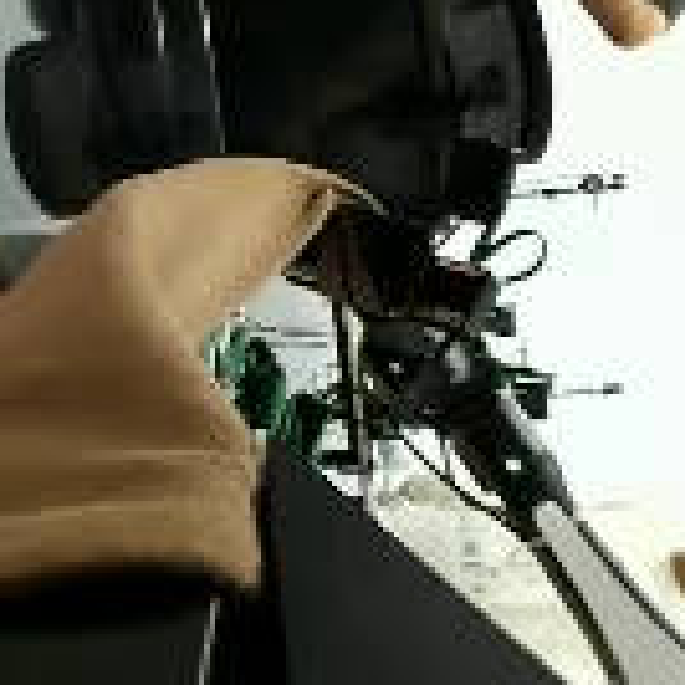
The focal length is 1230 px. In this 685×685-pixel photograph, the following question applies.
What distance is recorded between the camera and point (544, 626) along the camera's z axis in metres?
2.38

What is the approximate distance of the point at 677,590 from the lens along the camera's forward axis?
2.50m

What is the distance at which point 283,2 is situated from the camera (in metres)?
1.70

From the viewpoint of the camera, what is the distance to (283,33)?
1707 mm

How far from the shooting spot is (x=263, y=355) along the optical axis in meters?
1.11

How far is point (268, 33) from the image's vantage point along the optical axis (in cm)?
170.7

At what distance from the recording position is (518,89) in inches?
72.29

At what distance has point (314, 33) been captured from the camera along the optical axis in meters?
1.71
